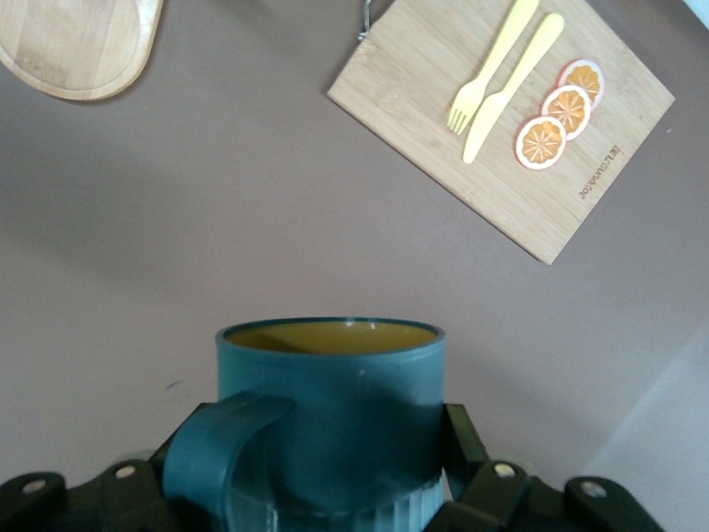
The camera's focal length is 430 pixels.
The surface at (356, 20) is at a depth of 42.6 cm.
The surface at (124, 293) lies at roughly 45.2 cm from the camera.
From the viewpoint of this photo, the surface at (98, 269) is 44.1 cm away.
Looking through the camera, the surface at (522, 328) is about 55.4 cm away.
The surface at (659, 191) has a depth from the camera of 54.0 cm.
Between the surface at (284, 457) and the surface at (26, 435), the one more in the foreground is the surface at (284, 457).
The real-world distance between the surface at (124, 293) and the surface at (284, 457) is approximately 41.3 cm.
The surface at (659, 191) lies at a distance from the surface at (522, 328) of about 24.5 cm.
